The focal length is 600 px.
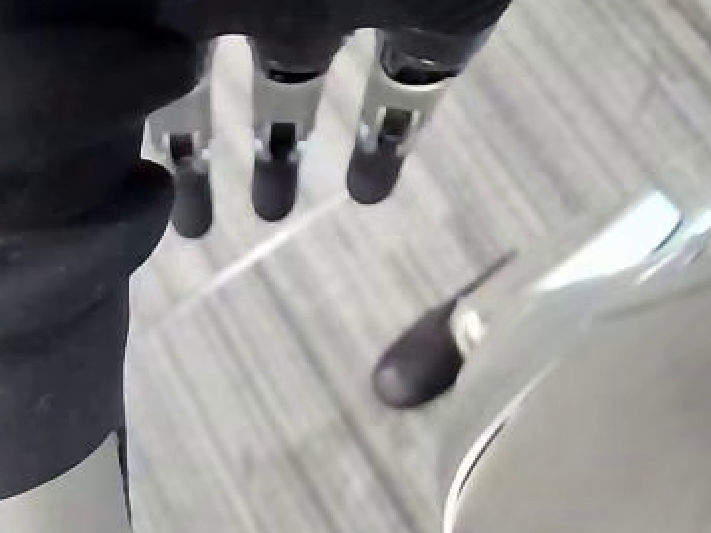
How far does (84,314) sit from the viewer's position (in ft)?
0.189

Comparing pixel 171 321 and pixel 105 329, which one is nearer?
pixel 105 329

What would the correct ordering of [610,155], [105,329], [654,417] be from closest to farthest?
[105,329] → [654,417] → [610,155]

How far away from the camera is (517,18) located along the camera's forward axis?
24.14 inches

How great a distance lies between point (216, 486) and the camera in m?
0.604

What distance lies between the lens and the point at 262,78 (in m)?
0.138

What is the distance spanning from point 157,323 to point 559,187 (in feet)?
1.403

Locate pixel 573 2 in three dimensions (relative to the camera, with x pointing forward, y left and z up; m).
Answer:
(0.608, -0.198, 0.244)

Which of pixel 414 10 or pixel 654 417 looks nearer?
pixel 414 10

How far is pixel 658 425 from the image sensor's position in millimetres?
165

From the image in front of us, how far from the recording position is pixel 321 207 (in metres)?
0.624

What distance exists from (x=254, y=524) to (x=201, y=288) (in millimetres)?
252

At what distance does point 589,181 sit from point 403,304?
0.646 ft

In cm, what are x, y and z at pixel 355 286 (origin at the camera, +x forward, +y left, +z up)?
(60.7, 0.1, -2.1)

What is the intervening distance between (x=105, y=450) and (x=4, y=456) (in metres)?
0.013

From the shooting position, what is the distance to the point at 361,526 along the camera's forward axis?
0.572 meters

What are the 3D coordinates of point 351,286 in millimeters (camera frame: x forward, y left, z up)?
(607, 5, -21)

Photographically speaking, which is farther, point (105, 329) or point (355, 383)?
point (355, 383)

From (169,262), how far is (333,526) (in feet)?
1.069

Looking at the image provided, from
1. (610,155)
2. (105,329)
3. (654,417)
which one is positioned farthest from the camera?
(610,155)

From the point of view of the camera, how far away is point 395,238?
606 mm

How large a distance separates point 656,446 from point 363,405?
442 millimetres

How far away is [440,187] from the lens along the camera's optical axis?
0.605 m
